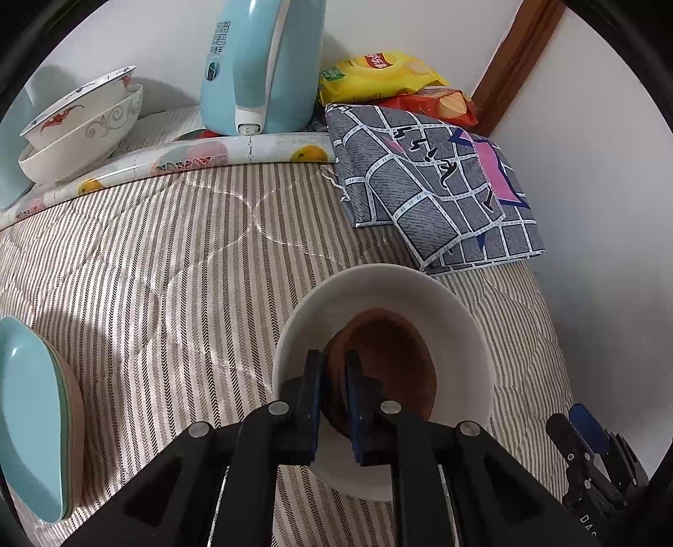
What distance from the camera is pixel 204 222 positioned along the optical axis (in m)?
0.192

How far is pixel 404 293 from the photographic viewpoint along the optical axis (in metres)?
0.148

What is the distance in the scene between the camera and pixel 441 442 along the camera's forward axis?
2.56 inches

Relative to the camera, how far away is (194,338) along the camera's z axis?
0.151m

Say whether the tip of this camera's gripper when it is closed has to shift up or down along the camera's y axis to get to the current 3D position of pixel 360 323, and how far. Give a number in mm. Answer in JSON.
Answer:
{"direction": "up", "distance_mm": 19}

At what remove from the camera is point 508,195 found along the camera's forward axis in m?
0.260

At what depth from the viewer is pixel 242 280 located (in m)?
0.179

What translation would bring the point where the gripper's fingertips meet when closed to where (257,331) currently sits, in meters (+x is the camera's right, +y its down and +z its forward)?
(-0.050, -0.009, 0.035)

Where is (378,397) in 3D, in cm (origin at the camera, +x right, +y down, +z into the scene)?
(1.6, 3.7, 8.5)

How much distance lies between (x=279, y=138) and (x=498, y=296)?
281mm

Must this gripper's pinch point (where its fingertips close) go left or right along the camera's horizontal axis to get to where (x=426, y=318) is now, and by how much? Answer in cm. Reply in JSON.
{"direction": "right", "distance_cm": 5.8}

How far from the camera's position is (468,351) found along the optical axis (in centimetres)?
13.8

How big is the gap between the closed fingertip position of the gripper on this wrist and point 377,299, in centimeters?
4.4

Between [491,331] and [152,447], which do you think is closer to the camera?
[152,447]

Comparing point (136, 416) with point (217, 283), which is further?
point (217, 283)

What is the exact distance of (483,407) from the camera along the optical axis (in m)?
0.117

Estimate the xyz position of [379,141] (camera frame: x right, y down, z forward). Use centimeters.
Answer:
(3.9, -12.7, 18.8)

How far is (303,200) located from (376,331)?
14.9 centimetres

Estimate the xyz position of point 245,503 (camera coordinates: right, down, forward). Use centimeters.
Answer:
(-1.9, 4.7, 4.1)

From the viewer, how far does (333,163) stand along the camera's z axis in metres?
0.261

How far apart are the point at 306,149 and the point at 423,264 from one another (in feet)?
0.531

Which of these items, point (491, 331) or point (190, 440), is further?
point (491, 331)

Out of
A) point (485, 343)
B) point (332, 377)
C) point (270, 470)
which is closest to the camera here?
point (270, 470)

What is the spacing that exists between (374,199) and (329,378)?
165 mm

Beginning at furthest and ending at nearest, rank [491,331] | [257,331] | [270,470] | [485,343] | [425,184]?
[491,331] > [425,184] > [257,331] > [485,343] > [270,470]

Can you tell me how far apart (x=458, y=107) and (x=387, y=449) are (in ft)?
1.159

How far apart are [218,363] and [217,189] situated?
6.21 inches
